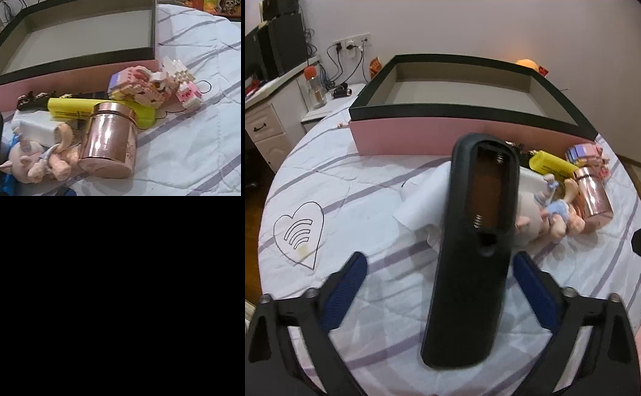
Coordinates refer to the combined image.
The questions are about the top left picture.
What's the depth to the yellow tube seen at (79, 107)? Maybe 0.197 meters.
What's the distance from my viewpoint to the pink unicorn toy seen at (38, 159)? Somewhere near 0.175 meters.
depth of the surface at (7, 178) The surface at (7, 178) sits about 0.182 meters away.
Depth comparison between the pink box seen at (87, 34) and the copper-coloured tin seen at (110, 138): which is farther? It's the pink box.
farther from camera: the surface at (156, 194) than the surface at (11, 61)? No.
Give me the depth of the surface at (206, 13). That's 0.335 meters.
